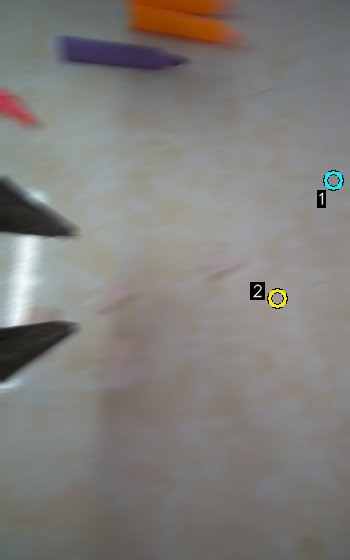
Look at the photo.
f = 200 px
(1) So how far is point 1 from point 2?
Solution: Around 6 inches.
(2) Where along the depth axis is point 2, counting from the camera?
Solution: Around 7 inches.
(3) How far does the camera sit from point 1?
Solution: Around 9 inches.
